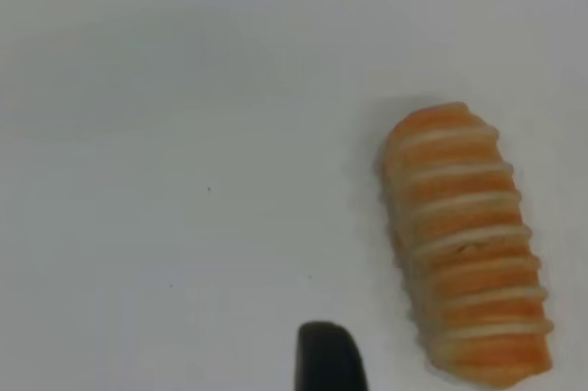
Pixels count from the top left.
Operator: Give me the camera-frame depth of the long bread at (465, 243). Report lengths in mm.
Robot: Roughly 426 mm.
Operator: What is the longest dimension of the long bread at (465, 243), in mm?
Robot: Somewhere around 147 mm.
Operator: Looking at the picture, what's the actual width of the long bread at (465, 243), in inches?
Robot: I'd estimate 2.6 in.
